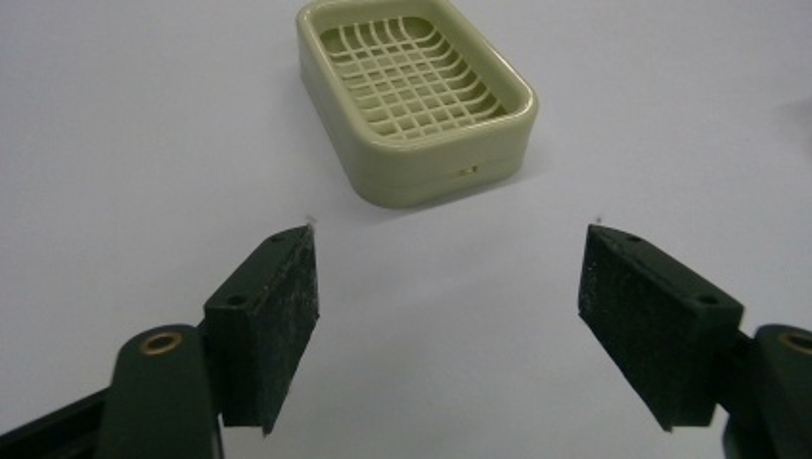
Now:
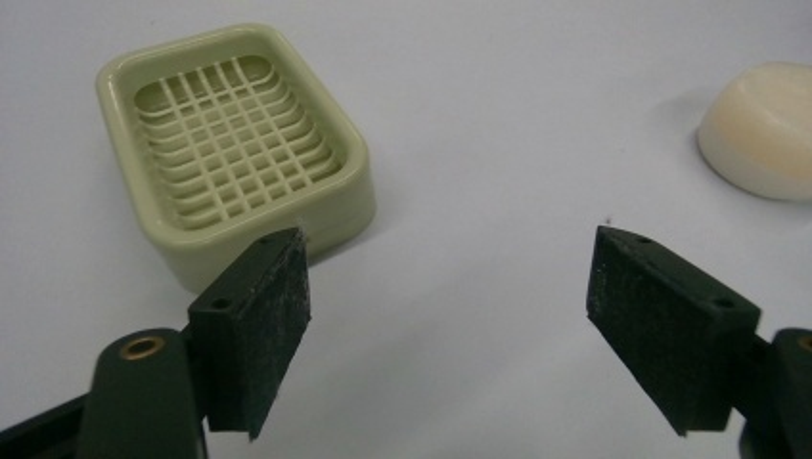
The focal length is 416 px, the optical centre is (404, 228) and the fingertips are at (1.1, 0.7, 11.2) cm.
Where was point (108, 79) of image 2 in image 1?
[306, 18]
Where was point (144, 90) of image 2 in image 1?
[325, 34]
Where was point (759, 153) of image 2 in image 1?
out of view
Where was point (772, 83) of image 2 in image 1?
out of view
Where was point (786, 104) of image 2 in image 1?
out of view
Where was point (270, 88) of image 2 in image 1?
[432, 46]
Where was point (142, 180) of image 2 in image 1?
[349, 96]
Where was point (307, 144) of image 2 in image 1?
[470, 93]
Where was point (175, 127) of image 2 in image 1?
[353, 66]
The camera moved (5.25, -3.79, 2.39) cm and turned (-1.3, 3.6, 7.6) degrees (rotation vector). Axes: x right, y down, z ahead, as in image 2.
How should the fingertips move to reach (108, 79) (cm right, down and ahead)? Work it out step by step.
Match in image 1: (306, 18)
Lens distortion: small
Without the rotation = (306, 18) rotated by (1.3, -3.6, -7.6) degrees = (248, 19)
Disparity in x = 248 − 108 = 140 px
Pixels from centre = 248 − 404 = -156 px
Depth = (focal length × move right − pixels from centre × move ahead) ÷ disparity = (416 × 5.25 − (-156) × 2.39) ÷ 140 = (2184 − (-372.84)) ÷ 140 = 2556.84 ÷ 140 = 18.3 cm
Right of the camera ≈ -13.2 cm
Down from the camera ≈ -6.6 cm
Offset = (right, down, depth) − fingertips = (-13.2, -6.6, 18.3) − (1.1, 0.7, 11.2) = (-14.3, -7.3, 7.1) cm
Would closing now pinch that exact spot? no
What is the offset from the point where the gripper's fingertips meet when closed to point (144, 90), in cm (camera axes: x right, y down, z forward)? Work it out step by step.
Match in image 1: (325, 34)
Lens distortion: small
Without the rotation = (325, 34) rotated by (1.3, -3.6, -7.6) degrees = (270, 33)
Disparity in x = 270 − 144 = 126 px
Pixels from centre = 270 − 404 = -134 px
Depth = (focal length × move right − pixels from centre × move ahead) ÷ disparity = (416 × 5.25 − (-134) × 2.39) ÷ 126 = (2184 − (-320.26)) ÷ 126 = 2504.26 ÷ 126 = 19.9 cm
Right of the camera ≈ -12.6 cm
Down from the camera ≈ -6.7 cm
Offset = (right, down, depth) − fingertips = (-12.6, -6.7, 19.9) − (1.1, 0.7, 11.2) = (-13.7, -7.4, 8.7) cm
Would closing now pinch that exact spot? no
